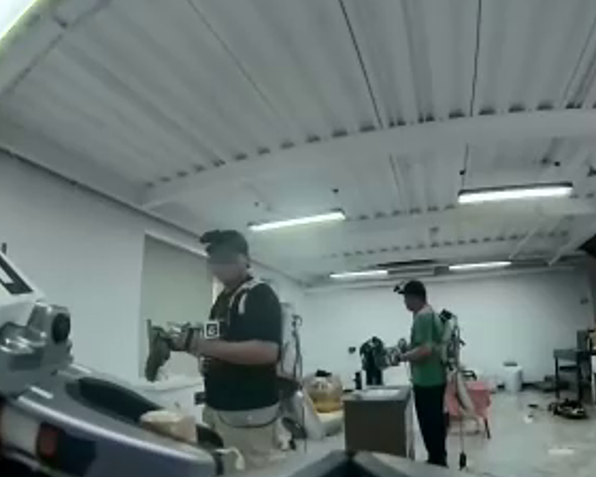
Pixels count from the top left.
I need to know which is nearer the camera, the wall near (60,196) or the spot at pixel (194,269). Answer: The wall near (60,196)
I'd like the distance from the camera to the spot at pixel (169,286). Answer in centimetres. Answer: 385.0 cm
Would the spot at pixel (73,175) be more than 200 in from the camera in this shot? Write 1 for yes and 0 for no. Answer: 0
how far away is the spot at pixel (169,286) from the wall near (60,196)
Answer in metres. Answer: 1.563 m
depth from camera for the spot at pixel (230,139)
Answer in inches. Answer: 108.5 in
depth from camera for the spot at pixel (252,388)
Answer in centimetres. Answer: 135.0 cm
